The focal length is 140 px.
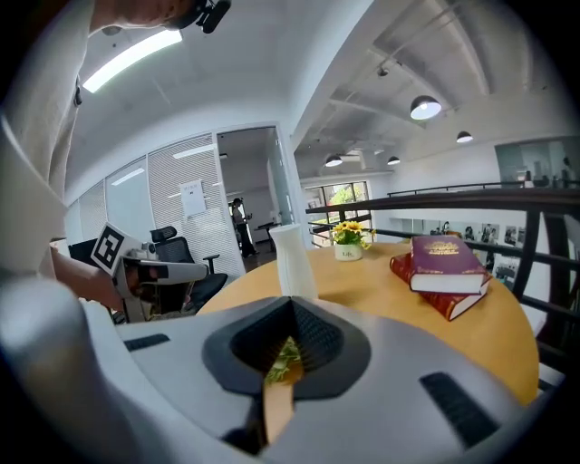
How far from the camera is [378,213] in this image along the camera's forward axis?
5.547m

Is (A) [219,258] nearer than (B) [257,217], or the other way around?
(A) [219,258]

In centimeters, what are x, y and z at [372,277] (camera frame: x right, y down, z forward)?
(27.7, 15.6, 40.7)

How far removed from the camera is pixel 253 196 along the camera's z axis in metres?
4.392

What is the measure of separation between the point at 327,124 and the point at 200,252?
435.0 centimetres

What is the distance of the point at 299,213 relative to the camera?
185.2 cm

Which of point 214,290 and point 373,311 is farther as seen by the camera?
point 214,290

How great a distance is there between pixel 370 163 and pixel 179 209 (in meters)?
4.818

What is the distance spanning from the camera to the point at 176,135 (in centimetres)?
137.1

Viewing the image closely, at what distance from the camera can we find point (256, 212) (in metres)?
4.471

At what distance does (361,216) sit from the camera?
18.552ft

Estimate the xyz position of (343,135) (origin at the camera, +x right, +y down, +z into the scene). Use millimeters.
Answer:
(1820, -3233, 3847)

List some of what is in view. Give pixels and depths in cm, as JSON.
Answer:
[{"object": "vase", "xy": [292, 262], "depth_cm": 29.8}]

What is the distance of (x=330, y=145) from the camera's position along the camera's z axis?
435.6 centimetres

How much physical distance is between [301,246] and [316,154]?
5142mm

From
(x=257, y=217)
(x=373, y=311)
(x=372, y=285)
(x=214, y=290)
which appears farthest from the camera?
(x=257, y=217)

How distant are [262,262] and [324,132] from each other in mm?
4180

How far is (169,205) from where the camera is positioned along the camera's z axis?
1.473 m
